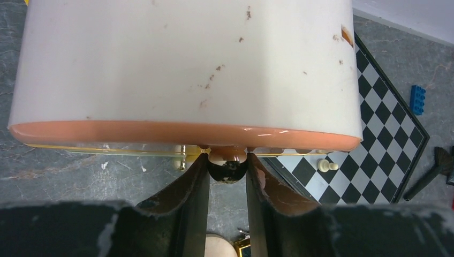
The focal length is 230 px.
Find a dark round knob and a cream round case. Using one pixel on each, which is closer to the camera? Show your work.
Dark round knob: at (227, 167), depth ≈ 12.9 cm
Cream round case: at (182, 64), depth ≈ 8.8 cm
Compare the depths: 8.8 < 12.9
Closer to the camera: cream round case
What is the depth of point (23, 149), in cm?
26.1
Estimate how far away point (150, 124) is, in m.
0.08
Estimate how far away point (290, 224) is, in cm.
4.5
